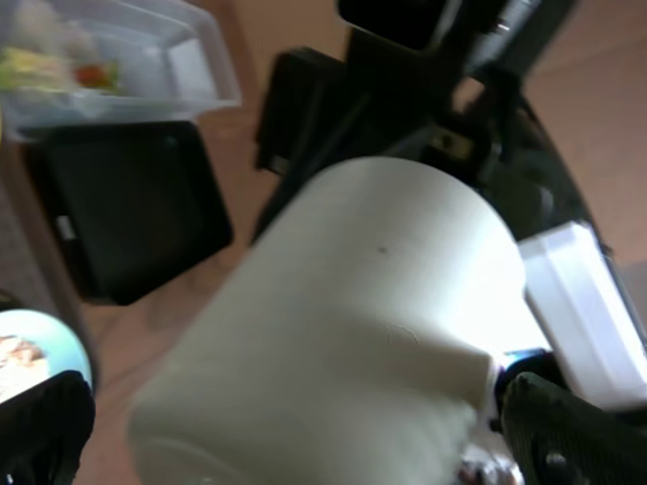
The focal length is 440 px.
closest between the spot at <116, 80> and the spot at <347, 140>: spot at <347, 140>
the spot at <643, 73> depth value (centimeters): 82.3
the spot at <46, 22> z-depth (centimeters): 41.7
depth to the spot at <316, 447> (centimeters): 7.3
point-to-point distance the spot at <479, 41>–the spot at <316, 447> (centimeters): 15.2
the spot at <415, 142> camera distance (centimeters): 16.6
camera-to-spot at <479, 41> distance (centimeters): 16.3
